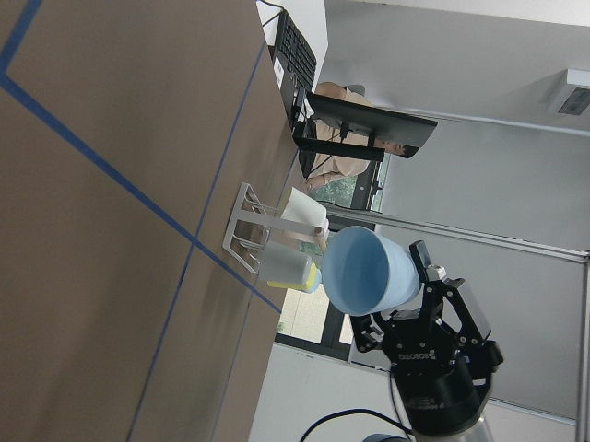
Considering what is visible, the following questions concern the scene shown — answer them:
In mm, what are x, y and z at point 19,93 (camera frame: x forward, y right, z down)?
(321, -208, -98)

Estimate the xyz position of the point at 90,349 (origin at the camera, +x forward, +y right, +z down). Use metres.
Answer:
(0.467, -0.223, 0.138)

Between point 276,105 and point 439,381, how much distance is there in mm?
651

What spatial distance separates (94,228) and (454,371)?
41.9 cm

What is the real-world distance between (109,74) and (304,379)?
2.162 meters

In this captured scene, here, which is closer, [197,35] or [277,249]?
[197,35]

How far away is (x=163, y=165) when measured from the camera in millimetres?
537

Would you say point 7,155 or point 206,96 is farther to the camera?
point 206,96

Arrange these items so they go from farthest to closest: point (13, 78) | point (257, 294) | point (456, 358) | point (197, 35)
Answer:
point (257, 294), point (197, 35), point (456, 358), point (13, 78)

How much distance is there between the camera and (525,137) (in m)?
2.891

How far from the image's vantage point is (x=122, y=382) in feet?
1.773

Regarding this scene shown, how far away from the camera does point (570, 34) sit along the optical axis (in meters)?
2.070

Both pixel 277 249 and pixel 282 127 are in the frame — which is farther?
pixel 282 127

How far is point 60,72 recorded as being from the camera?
353mm

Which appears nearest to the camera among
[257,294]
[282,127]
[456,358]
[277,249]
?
[456,358]

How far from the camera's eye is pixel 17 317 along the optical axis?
36.0cm

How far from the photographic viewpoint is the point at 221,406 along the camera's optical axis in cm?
96.8

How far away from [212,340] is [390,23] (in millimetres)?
2077

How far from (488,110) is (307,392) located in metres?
2.089

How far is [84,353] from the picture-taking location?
1.503 feet

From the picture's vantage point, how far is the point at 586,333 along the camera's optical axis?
48.66 inches

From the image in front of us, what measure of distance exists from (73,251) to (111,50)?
0.196 metres

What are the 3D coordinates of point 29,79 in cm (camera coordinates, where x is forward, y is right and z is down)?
(32.7, -20.3, -11.0)
